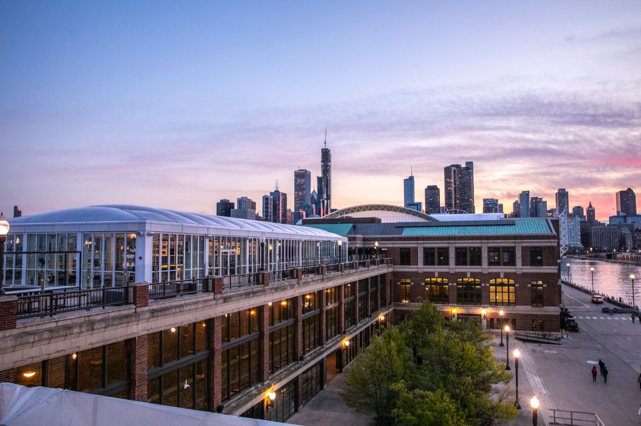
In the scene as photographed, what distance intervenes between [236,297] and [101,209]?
339 inches

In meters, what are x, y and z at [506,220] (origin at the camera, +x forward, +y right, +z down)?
(65.75, 27.91, 1.05)

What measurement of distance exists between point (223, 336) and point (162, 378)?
15.4 feet

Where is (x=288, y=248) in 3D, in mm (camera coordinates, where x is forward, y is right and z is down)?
(40094, -2937, 3287)

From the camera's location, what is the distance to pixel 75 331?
529 inches

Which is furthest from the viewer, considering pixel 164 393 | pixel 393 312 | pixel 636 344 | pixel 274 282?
pixel 393 312

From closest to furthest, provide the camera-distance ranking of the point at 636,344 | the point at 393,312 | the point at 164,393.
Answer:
the point at 164,393 < the point at 636,344 < the point at 393,312

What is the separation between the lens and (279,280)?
2825 cm

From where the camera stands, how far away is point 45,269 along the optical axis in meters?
19.4

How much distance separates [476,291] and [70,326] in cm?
5502

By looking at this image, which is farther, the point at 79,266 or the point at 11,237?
the point at 11,237

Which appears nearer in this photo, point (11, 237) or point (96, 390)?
point (96, 390)

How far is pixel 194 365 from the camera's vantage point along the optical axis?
19.4m

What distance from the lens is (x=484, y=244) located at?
196 ft

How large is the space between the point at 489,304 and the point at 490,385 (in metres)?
35.6

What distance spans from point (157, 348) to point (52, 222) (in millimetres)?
10702

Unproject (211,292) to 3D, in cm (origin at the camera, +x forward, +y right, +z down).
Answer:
(2077, -515, 374)

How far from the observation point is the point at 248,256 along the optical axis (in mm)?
31859

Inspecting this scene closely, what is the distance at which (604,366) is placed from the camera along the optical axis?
118 feet

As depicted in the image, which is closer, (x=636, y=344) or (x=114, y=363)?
(x=114, y=363)

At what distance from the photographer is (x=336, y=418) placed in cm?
2925

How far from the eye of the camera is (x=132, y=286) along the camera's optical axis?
628 inches

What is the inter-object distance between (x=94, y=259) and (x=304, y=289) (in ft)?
45.5
